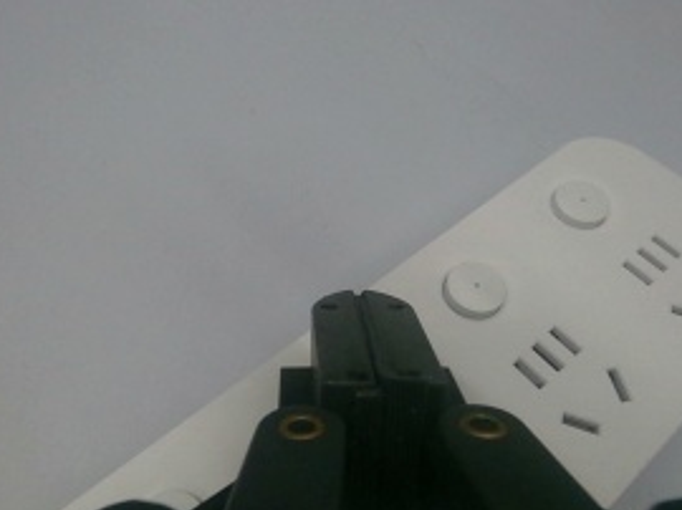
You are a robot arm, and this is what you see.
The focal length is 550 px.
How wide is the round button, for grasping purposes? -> 0.015 m
